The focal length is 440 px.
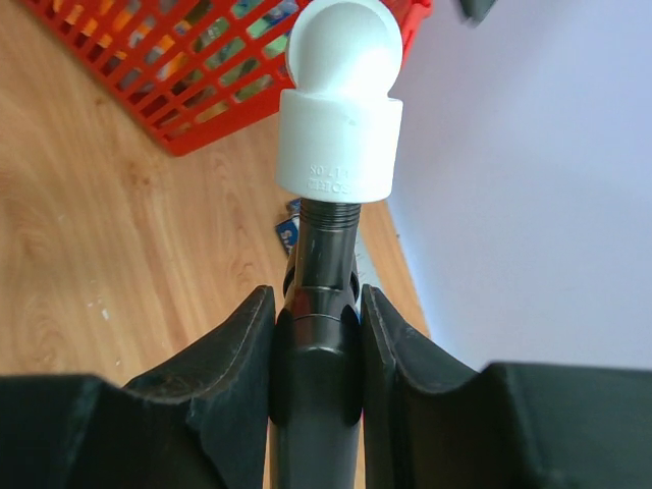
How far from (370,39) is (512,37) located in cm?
59.7

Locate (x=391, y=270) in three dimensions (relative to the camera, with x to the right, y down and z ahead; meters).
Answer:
(0.101, 0.040, 0.683)

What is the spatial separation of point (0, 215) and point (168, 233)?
0.129 m

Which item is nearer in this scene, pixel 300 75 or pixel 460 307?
pixel 300 75

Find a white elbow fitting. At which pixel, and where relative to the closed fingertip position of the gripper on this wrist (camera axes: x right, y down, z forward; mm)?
(340, 113), offset (14, -52, -33)

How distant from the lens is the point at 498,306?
26.51 inches

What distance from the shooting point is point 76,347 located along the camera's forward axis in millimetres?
307

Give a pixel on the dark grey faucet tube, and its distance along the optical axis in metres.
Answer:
(325, 246), 0.127 metres

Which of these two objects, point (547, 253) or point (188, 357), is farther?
point (547, 253)

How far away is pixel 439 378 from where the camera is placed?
0.072 meters

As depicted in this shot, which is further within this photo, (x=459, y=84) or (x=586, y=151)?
(x=459, y=84)

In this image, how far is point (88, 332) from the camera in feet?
1.038

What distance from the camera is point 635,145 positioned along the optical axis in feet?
1.805

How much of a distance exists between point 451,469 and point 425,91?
27.82 inches

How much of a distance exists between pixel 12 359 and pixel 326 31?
0.290 meters

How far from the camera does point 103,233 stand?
346mm

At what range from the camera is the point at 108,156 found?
1.202 ft

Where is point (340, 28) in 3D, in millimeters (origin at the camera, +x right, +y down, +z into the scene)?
(4, -58, 117)

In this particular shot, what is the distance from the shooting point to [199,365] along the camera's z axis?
8.0 cm
